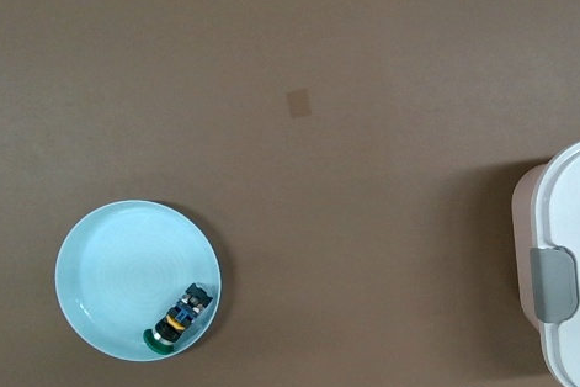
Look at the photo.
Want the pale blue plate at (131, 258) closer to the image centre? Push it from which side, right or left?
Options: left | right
left
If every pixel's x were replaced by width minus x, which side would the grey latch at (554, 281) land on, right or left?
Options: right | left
left
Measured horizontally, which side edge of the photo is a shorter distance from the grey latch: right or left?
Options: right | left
right
